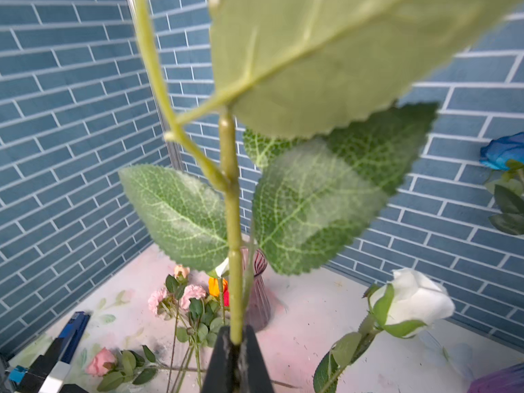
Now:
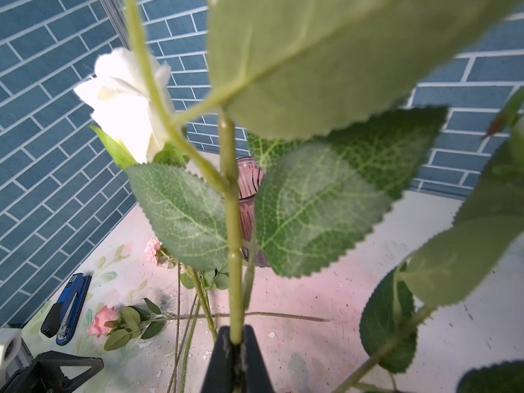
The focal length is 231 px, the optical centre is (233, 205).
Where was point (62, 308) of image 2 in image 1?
[62, 343]
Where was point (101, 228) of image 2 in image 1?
[104, 270]
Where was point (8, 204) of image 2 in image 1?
[40, 239]
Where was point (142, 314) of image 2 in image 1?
[138, 359]
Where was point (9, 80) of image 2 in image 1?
[75, 146]
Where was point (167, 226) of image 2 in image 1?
moved
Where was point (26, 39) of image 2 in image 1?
[96, 120]
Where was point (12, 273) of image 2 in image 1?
[19, 301]
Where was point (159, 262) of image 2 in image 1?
[158, 313]
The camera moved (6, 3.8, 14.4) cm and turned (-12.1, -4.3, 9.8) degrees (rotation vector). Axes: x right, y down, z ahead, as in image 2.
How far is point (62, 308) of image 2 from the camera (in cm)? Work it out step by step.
Same point in image 1: (62, 343)
Lens distortion: small, but non-square pixels can throw off triangulation
Depth by eye: about 53.8 cm
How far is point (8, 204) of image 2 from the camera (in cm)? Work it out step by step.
Same point in image 1: (40, 239)
Lens distortion: small
With the camera's turn undone = (40, 239) rotated by (12.1, 4.3, -9.8) degrees = (75, 218)
Disparity in x = 75 - 8 = 67 px
Pixels from centre = 75 - 233 = -158 px
Depth = (focal length * move right - pixels from centre * move ahead) / disparity = (231 * 6 - (-158) * 14.4) / 67 = (1386 - (-2275.2)) / 67 = 3661.2 / 67 = 54.6 cm
